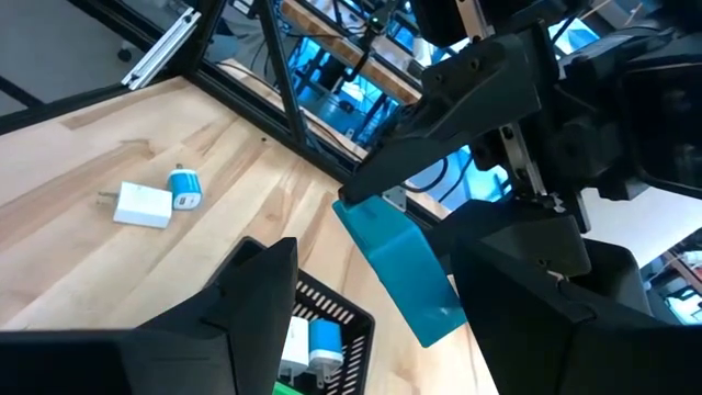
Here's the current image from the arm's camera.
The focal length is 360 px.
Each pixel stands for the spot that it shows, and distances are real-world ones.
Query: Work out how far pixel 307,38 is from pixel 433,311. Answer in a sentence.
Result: The straight-line distance between pixel 307,38 and pixel 433,311 is 155.6cm.
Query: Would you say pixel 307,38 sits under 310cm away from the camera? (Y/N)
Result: Y
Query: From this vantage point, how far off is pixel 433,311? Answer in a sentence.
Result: The camera depth at pixel 433,311 is 9.8cm.
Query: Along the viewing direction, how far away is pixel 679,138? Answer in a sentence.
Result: Along the camera's viewing axis, pixel 679,138 is 11.8cm out.
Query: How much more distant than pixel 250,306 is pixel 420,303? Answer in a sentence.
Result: Behind pixel 250,306, at a greater camera distance, sits pixel 420,303, by 3.0cm.
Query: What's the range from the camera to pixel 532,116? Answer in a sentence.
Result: Pixel 532,116 lies at roughly 14.7cm from the camera.
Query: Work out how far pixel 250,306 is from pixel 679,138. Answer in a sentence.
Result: Pixel 250,306 and pixel 679,138 are 14.4cm apart.
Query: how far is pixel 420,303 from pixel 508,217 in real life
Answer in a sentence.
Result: Measured in 3D, the distance from pixel 508,217 to pixel 420,303 is 7.5cm.
